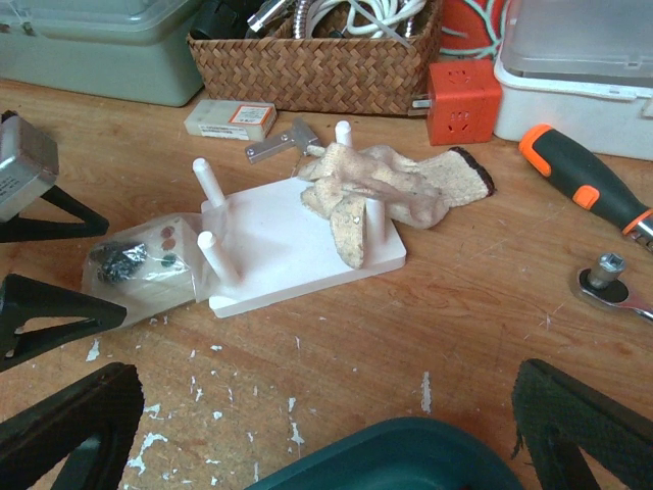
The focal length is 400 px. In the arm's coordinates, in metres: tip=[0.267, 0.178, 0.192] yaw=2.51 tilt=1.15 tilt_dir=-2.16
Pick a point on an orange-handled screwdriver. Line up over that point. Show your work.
Orange-handled screwdriver: at (578, 174)
Where the gripper would land: (356, 478)
Error right in the image ≈ 0.191 m
Error up in the image ≈ 0.213 m
Image right, in the arm's axes = (cos(yaw), sin(yaw)) = (cos(2.51), sin(2.51)) = (-0.807, 0.590)
Image up, in the arm's axes = (-sin(yaw), cos(yaw)) = (-0.590, -0.807)
Move = error right × image right + error up × image up = 0.191 × (-0.807, 0.590) + 0.213 × (-0.590, -0.807) = (-0.280, -0.059) m
Goal = tip + move = (0.267, 0.178) + (-0.280, -0.059) = (-0.013, 0.119) m
Length of the move = √((-0.280)² + (-0.059)²) = 0.286 m
Lined up to begin with (within 0.02 m)? 0.286 ≥ 0.02, so no
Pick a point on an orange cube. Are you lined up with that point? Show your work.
Orange cube: at (464, 97)
Where the gripper would land: (356, 478)
Error right in the image ≈ 0.112 m
Error up in the image ≈ 0.294 m
Image right, in the arm's axes = (cos(yaw), sin(yaw)) = (cos(2.51), sin(2.51)) = (-0.807, 0.590)
Image up, in the arm's axes = (-sin(yaw), cos(yaw)) = (-0.590, -0.807)
Move = error right × image right + error up × image up = 0.112 × (-0.807, 0.590) + 0.294 × (-0.590, -0.807) = (-0.264, -0.171) m
Goal = tip + move = (0.267, 0.178) + (-0.264, -0.171) = (0.003, 0.007) m
Length of the move = √((-0.264)² + (-0.171)²) = 0.315 m
Lined up (within 0.02 m)? 0.315 ≥ 0.02, so no
